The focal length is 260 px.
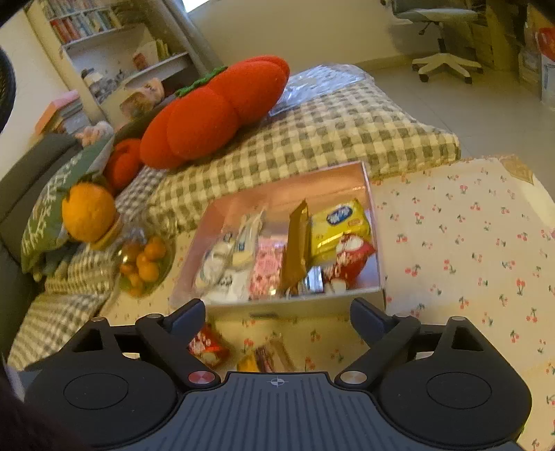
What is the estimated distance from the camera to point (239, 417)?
0.144 ft

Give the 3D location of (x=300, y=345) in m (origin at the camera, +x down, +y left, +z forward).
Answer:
(0.106, -0.023, 0.245)

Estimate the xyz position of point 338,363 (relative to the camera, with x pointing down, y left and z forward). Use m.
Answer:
(0.116, -0.056, 0.217)

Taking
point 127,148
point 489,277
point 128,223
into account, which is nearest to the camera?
point 489,277

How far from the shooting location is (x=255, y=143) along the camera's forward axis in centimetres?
43.6

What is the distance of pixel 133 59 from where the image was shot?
4.905 feet

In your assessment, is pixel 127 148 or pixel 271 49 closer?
pixel 127 148

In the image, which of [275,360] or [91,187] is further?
[91,187]

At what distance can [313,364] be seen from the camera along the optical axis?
22.7 centimetres

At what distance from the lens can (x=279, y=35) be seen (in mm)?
1580

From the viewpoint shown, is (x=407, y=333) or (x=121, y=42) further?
(x=121, y=42)

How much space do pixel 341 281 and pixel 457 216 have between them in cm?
17.2

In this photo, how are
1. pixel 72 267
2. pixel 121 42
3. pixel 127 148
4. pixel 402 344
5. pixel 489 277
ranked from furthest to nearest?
pixel 121 42
pixel 127 148
pixel 72 267
pixel 489 277
pixel 402 344

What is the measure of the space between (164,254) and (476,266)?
45.9 cm

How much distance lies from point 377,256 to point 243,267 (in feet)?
0.54

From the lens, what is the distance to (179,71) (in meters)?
1.50

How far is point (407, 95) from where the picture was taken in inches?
48.27

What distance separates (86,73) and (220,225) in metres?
1.51

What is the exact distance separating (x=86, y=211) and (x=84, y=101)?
52.03 inches

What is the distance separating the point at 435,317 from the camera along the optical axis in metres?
0.20

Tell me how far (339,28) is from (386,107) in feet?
5.91

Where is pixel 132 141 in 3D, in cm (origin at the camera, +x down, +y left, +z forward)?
(-33.1, 49.4, 73.1)

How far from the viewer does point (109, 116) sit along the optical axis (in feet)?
3.74
